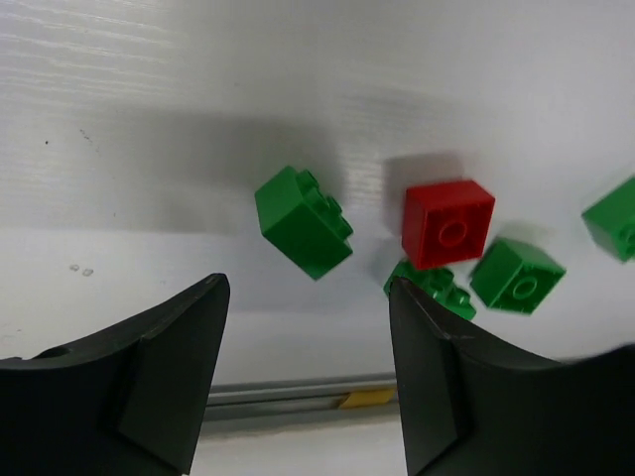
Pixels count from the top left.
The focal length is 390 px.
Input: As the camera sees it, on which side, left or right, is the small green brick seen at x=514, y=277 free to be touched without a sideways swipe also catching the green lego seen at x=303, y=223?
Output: right
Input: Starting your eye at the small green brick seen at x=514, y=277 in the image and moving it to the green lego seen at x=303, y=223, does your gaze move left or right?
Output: left
